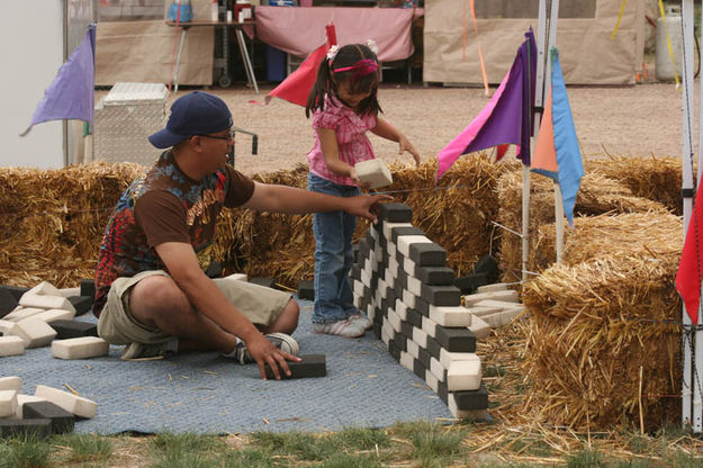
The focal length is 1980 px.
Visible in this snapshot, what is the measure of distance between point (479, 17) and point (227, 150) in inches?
823

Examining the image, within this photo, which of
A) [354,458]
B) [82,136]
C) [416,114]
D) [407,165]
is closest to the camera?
[354,458]

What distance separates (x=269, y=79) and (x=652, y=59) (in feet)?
29.4

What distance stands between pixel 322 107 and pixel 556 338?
258cm

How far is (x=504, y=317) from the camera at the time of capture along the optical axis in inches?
406

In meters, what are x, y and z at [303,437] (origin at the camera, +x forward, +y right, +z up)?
(7.16, -0.17, -0.73)

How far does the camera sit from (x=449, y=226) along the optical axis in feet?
40.6

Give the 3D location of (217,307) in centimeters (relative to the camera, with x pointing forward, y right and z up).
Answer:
(842, -57, -31)

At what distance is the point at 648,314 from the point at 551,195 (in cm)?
318

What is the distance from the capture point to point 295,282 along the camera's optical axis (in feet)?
40.3

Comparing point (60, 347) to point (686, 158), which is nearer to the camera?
point (686, 158)

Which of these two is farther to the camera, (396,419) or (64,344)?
(64,344)

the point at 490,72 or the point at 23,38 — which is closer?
the point at 23,38

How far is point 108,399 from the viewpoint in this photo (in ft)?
26.5

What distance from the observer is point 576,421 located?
24.5 ft

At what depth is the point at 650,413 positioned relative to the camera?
754cm

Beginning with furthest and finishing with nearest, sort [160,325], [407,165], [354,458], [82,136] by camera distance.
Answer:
[82,136] → [407,165] → [160,325] → [354,458]

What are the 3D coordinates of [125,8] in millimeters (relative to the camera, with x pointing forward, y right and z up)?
(29042, -3315, 3307)

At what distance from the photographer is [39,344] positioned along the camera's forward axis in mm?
9721

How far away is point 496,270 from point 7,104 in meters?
4.25

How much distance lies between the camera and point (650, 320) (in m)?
7.37

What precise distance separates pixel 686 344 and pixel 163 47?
22.3 m

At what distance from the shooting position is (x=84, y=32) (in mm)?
15598
